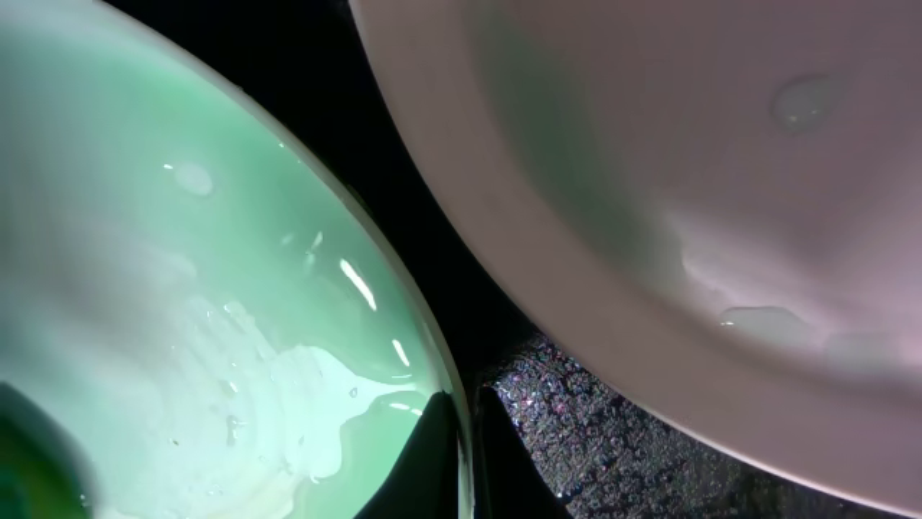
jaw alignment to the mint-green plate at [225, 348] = Left: 54 mm, up: 7 mm
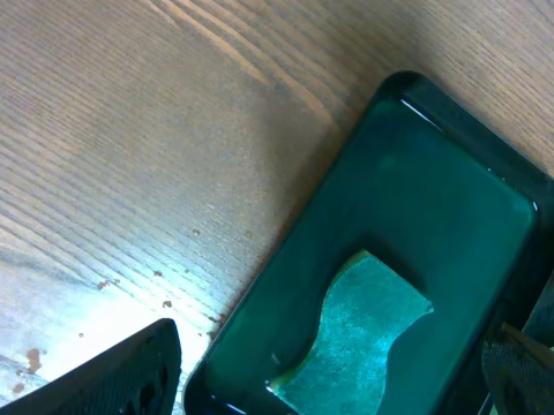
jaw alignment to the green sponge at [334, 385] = Right: 1 mm, down: 143 mm
